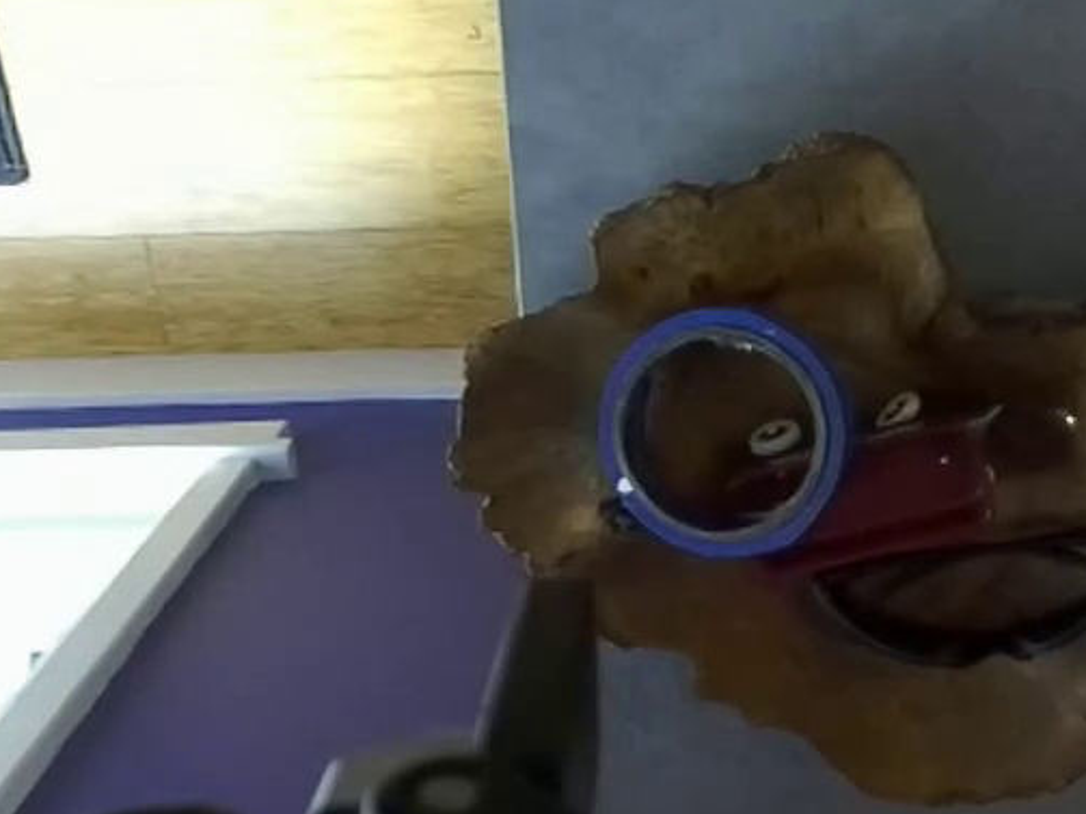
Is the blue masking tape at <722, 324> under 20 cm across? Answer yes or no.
Yes.
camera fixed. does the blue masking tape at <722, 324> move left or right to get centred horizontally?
Left.
